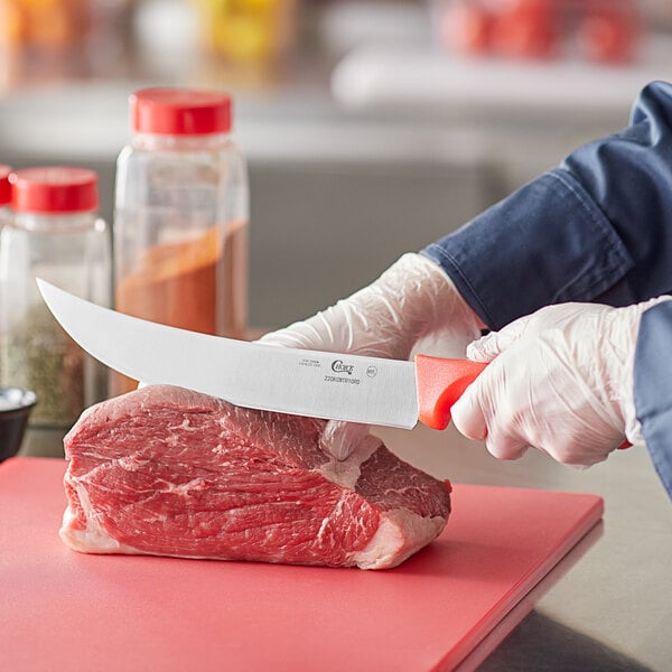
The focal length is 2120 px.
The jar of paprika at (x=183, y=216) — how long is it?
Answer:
0.2 metres
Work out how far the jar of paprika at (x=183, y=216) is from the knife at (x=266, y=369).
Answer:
0.3 metres
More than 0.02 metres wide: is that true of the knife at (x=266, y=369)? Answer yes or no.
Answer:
yes
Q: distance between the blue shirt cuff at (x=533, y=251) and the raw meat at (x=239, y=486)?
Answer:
0.3 metres
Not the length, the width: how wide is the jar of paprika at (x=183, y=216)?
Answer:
0.1 metres
